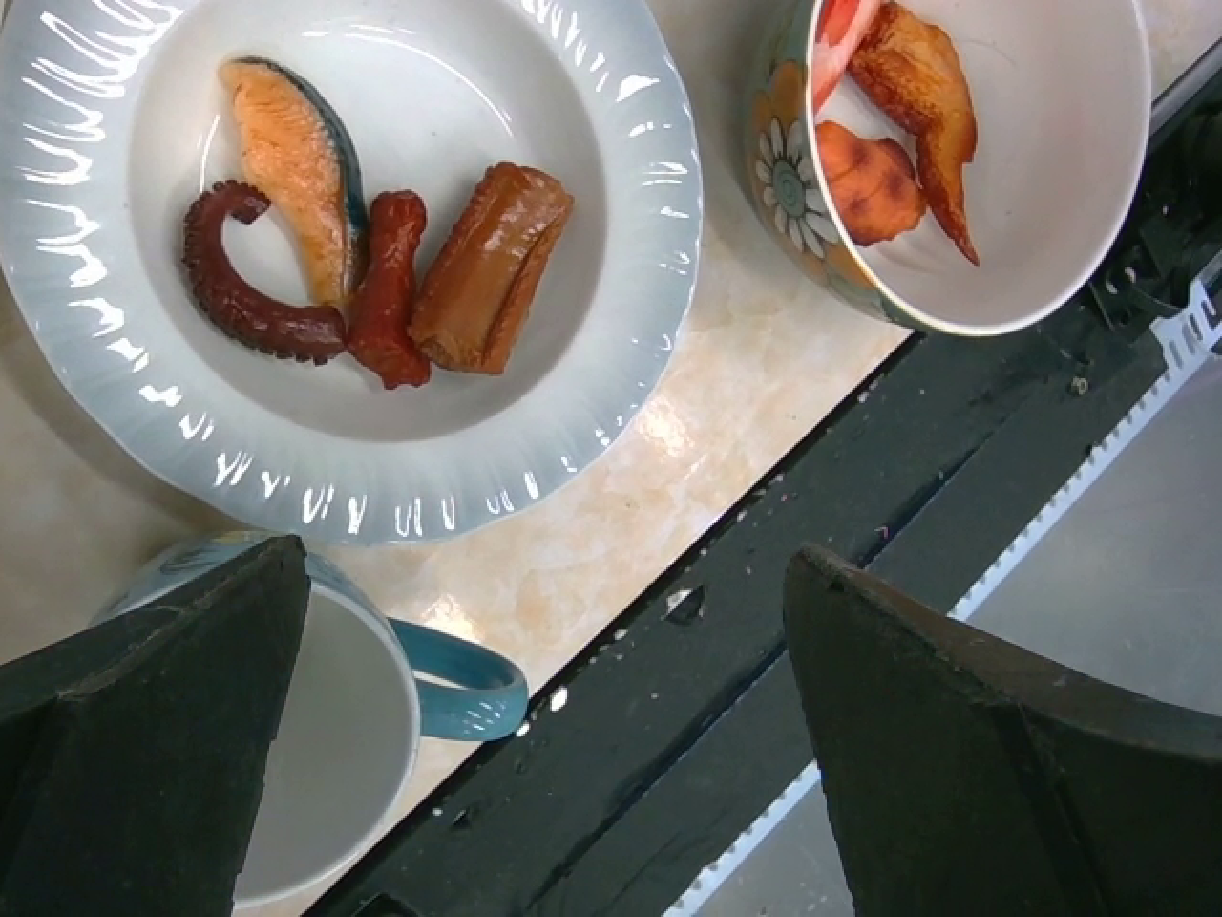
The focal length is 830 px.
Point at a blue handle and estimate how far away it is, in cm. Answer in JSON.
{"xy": [474, 711], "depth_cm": 22.1}
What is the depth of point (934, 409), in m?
0.374
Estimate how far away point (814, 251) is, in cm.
28.0
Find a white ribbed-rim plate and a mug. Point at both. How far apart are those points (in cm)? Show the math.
White ribbed-rim plate: at (464, 85), depth ≈ 27.6 cm
Mug: at (358, 715), depth ≈ 20.4 cm
Offset across the image ≈ 19.0 cm
Depth offset = 27.6 - 20.4 = 7.2 cm
Distance = sqrt(offset across the image^2 + depth offset^2) = sqrt(19.0^2 + 7.2^2) = 20.3 cm
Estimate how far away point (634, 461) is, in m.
0.328
